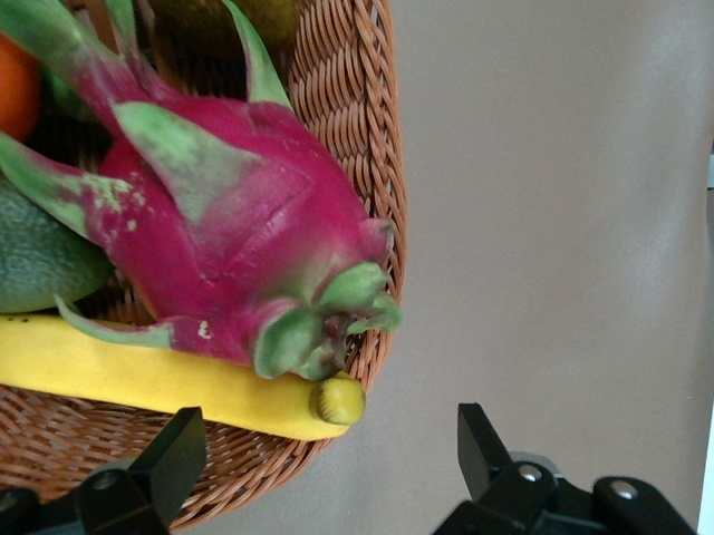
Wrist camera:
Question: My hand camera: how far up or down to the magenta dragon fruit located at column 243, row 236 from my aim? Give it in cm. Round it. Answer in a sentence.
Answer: On the wrist cam picture, the magenta dragon fruit is away from where the fingers aim, vertically, by 7cm up.

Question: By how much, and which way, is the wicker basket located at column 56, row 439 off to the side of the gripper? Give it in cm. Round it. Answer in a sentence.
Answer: The left/right gap between the gripper fingers and the wicker basket measures 14cm to the left.

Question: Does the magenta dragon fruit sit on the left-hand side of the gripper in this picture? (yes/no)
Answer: Yes.

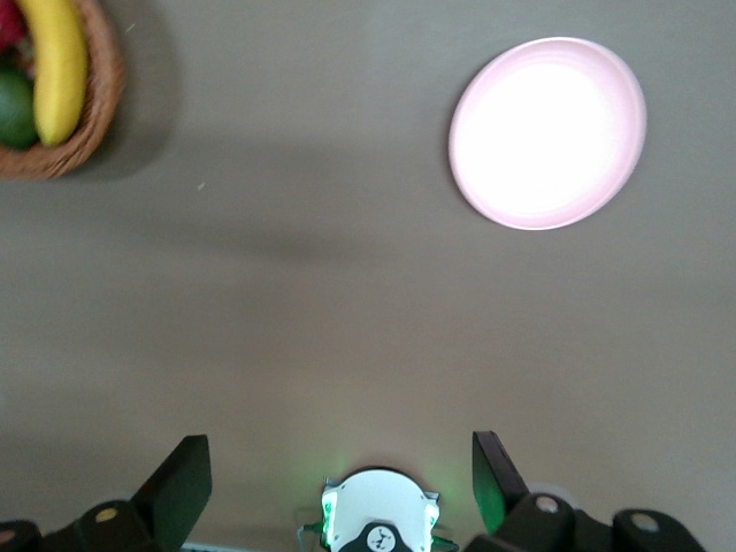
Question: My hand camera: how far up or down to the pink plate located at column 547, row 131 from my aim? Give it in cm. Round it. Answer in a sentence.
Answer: On the wrist cam picture, the pink plate is away from where the fingers aim, vertically, by 18cm up.

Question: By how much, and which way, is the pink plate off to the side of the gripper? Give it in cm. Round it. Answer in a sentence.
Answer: The left/right gap between the gripper fingers and the pink plate measures 21cm to the right.

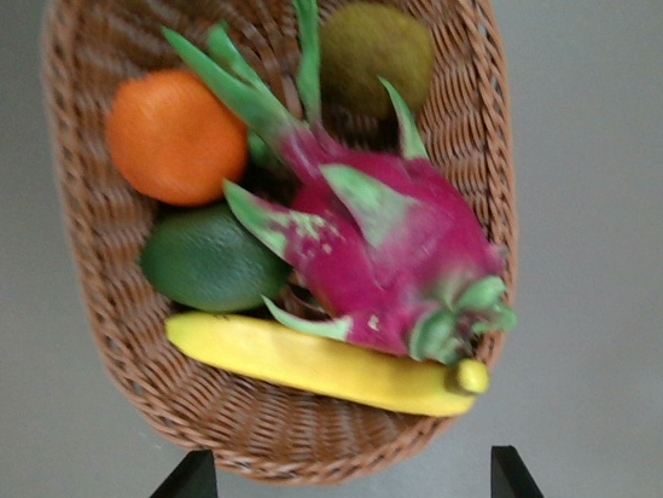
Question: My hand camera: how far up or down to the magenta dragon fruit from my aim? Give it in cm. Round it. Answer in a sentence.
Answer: On the wrist cam picture, the magenta dragon fruit is away from where the fingers aim, vertically, by 8cm up.

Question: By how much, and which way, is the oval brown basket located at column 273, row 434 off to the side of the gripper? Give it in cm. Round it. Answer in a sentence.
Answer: The left/right gap between the gripper fingers and the oval brown basket measures 6cm to the left.

